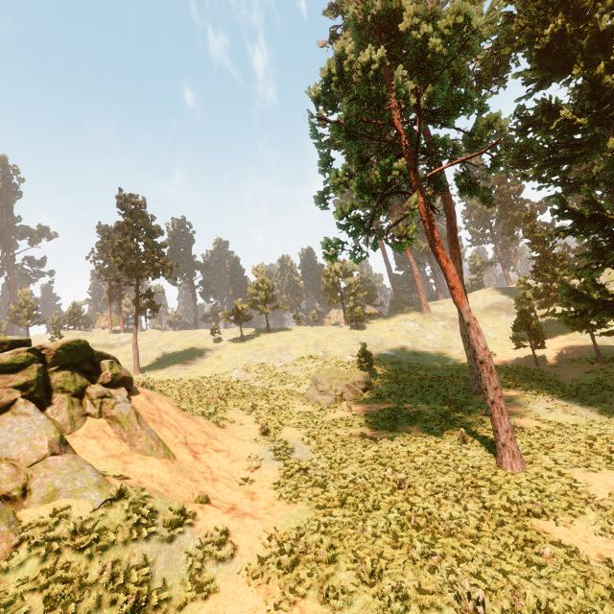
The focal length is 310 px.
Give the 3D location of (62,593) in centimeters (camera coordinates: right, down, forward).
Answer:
(-534, 626, 671)

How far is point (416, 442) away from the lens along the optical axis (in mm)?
16016

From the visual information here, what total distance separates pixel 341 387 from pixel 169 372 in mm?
24102

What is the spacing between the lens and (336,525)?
9.88 meters

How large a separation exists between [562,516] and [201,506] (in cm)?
1201

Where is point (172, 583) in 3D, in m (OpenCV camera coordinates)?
(-3.41, 7.00, 7.77)

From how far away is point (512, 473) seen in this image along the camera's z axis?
12.8 m

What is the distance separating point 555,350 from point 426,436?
27.1 m

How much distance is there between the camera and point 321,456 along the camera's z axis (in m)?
15.4

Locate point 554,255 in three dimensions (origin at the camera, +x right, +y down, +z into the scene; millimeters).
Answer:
(31232, -6489, 38812)

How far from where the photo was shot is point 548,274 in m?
38.5

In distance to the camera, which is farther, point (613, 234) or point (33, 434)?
point (613, 234)

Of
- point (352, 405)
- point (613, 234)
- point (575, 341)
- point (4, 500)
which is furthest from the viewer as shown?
point (575, 341)

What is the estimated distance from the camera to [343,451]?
622 inches

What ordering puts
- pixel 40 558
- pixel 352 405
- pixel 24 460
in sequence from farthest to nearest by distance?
pixel 352 405 > pixel 24 460 > pixel 40 558

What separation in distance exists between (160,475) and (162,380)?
25.8m

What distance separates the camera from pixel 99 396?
12742mm

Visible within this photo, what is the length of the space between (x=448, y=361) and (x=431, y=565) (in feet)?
107

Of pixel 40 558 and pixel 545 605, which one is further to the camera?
pixel 40 558

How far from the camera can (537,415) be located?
18469 mm

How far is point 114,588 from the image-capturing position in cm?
716

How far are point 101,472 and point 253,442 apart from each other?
7.39m

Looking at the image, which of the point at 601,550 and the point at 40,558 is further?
the point at 601,550
